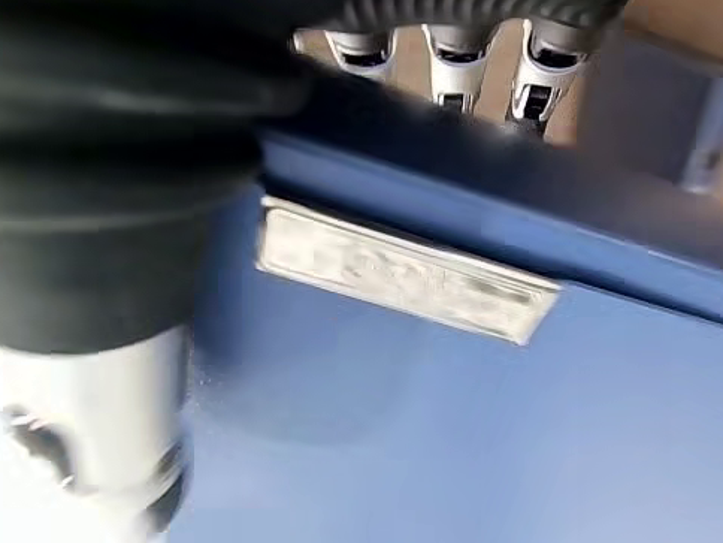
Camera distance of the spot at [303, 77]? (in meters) 0.065m
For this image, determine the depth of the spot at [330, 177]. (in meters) 0.078m
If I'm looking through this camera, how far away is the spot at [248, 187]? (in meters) 0.073m
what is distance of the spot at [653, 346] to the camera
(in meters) 0.103m
